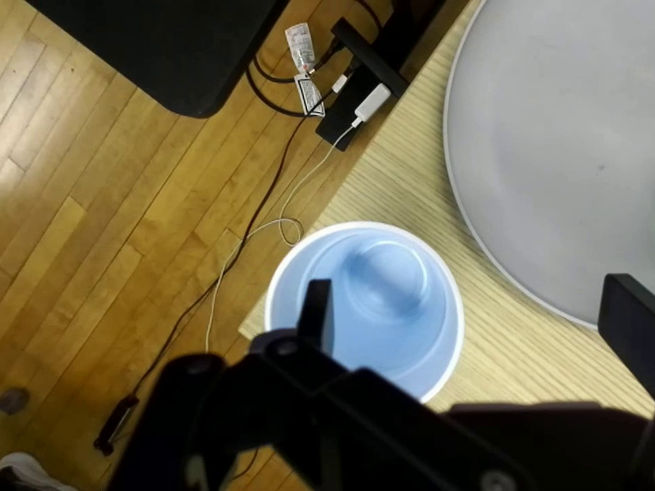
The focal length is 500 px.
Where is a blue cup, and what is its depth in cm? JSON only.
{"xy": [398, 302], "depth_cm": 33.8}
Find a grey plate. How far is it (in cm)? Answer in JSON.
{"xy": [616, 93], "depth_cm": 31.0}
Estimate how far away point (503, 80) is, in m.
0.314
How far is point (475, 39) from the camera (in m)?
0.311
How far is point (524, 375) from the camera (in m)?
0.341
